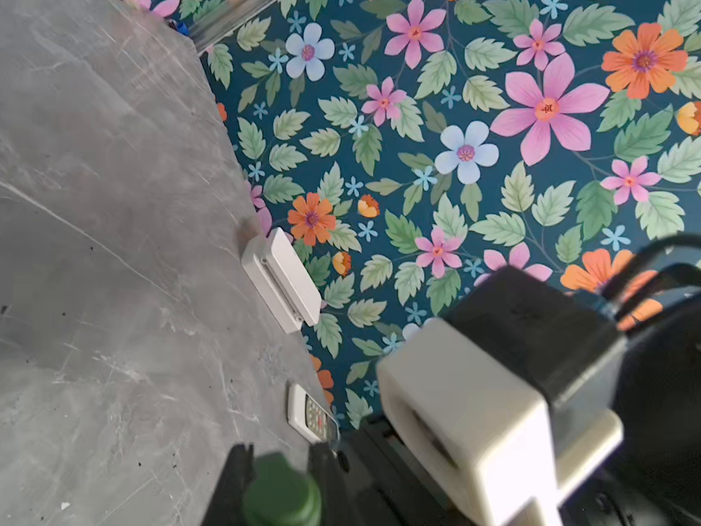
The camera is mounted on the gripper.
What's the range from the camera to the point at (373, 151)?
693mm.
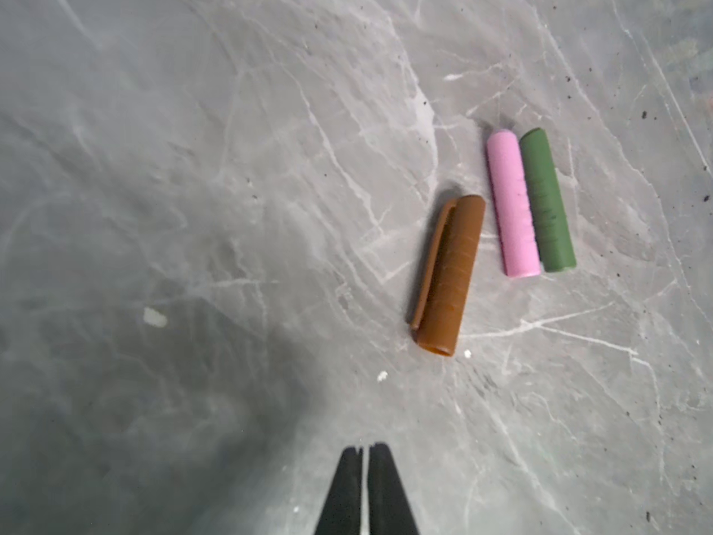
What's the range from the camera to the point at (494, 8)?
177mm.
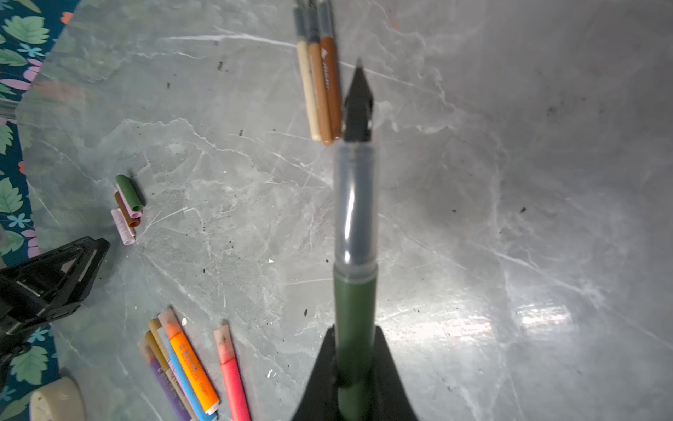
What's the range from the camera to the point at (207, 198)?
295mm.
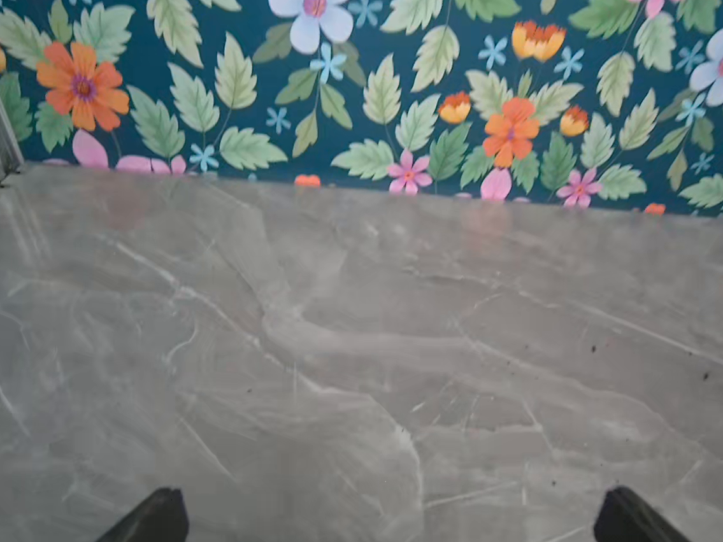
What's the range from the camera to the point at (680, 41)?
473mm.
